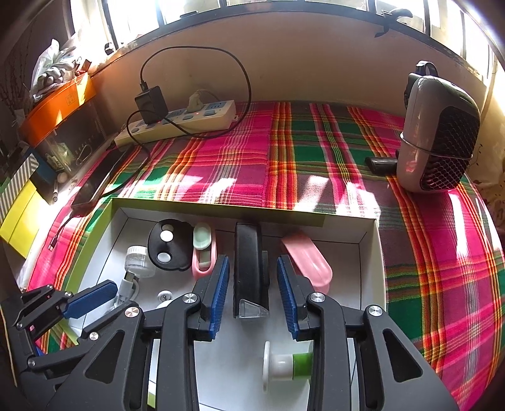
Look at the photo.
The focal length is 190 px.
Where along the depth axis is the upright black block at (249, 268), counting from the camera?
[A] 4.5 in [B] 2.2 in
[A]
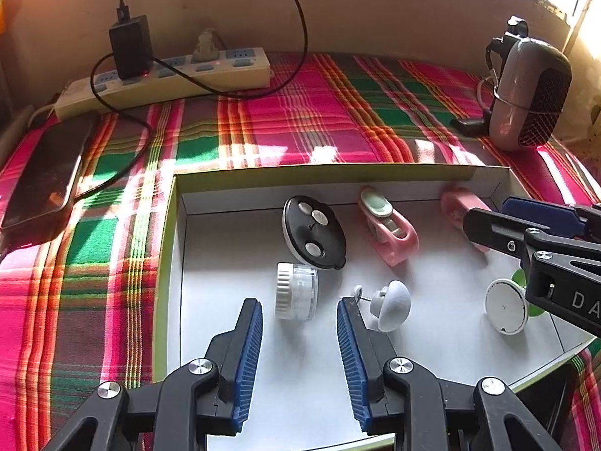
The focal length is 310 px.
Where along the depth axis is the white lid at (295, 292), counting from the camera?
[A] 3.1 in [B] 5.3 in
[B]
